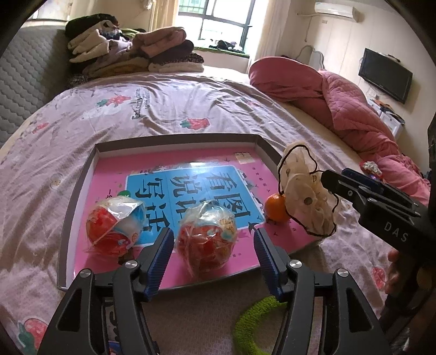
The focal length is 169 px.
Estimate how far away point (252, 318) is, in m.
0.104
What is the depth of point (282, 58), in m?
0.611
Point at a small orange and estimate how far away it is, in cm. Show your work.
Location: (276, 208)
Opposite edges: (271, 194), (279, 223)
Size in pixels = sqrt((279 - 271)^2 + (223 - 194)^2) = 30 px
Actual size: about 3.5 cm
Depth = focal length * actual size / size in pixels = 169 * 3.5 / 30 = 19.7 cm
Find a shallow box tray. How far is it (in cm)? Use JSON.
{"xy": [81, 180], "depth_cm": 17.1}
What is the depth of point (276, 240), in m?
0.181
